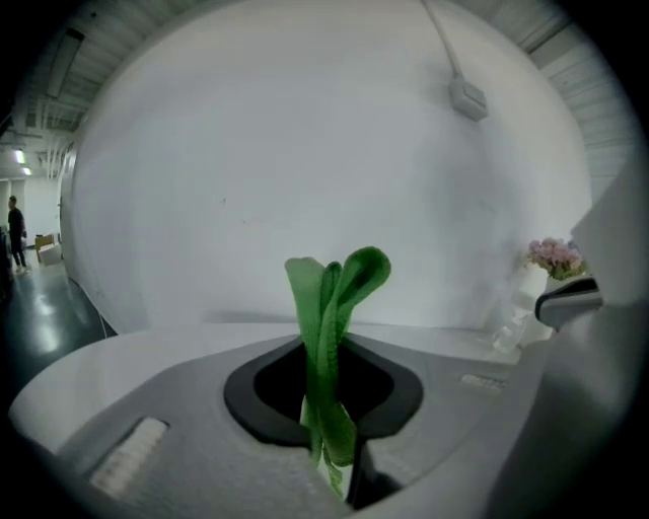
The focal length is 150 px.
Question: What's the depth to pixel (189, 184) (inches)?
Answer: 10.8 inches

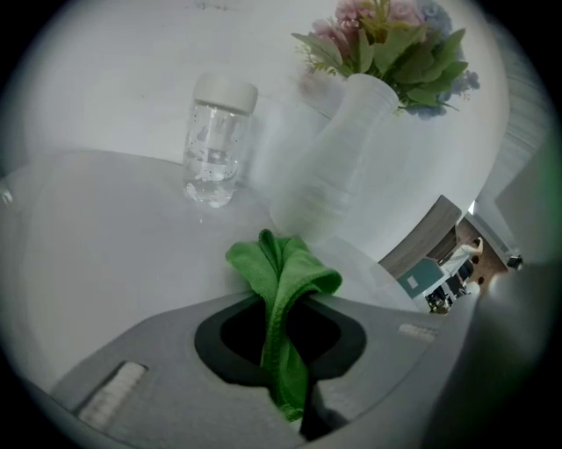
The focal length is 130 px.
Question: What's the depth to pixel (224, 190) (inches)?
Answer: 6.2 inches

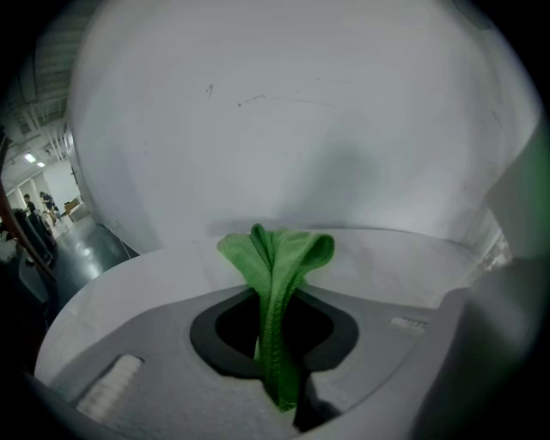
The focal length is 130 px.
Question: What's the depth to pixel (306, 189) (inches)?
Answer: 8.1 inches

